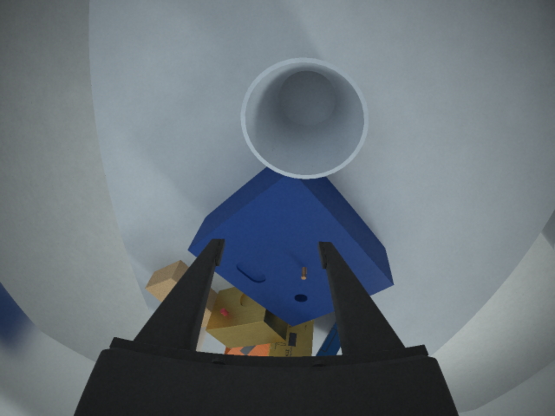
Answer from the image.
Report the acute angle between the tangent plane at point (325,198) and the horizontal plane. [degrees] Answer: 90°.
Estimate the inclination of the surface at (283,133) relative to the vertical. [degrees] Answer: 9°.
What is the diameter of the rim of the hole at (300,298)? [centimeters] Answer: 1.6 cm.
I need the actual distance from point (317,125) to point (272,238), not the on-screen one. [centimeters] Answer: 11.5 cm.
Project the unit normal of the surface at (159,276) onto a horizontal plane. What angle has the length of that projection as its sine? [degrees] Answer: 90°.
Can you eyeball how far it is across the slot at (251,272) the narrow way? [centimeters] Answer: 1.9 cm.
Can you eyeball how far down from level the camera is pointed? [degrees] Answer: 55°.
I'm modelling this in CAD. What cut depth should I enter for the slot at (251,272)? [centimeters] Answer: 0.3 cm.
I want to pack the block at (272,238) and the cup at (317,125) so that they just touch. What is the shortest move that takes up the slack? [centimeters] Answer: 0.9 cm.
